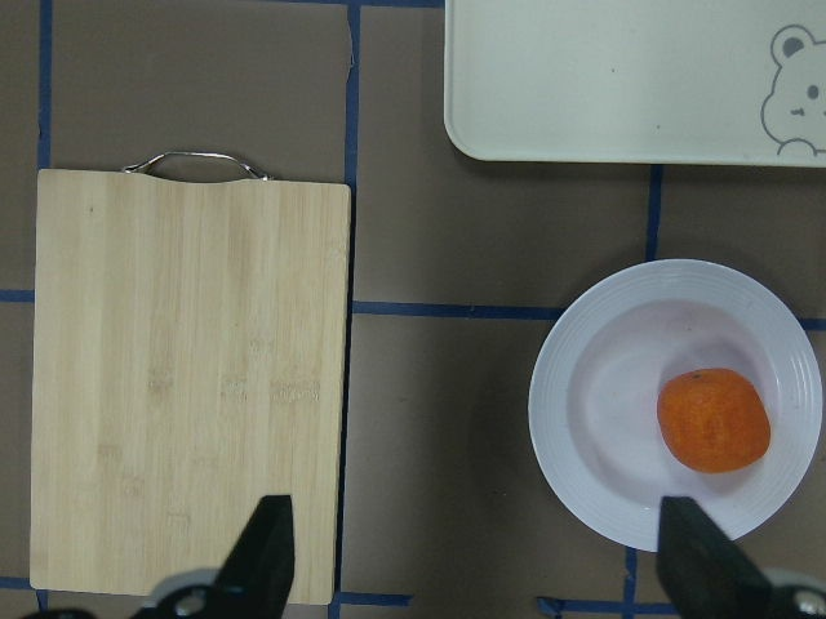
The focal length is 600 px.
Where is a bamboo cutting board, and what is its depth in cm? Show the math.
Location: (181, 388)
Endpoints: (176, 572), (195, 183)
Apparent size = √((195 − 176)² + (572 − 183)²) = 389 px
Physical size ≈ 30.9 cm
Depth = focal length × physical size / apparent size = 600 × 30.9 / 389 = 47.7 cm
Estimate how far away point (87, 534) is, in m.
0.48
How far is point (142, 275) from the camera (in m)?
0.47
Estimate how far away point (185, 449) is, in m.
0.47
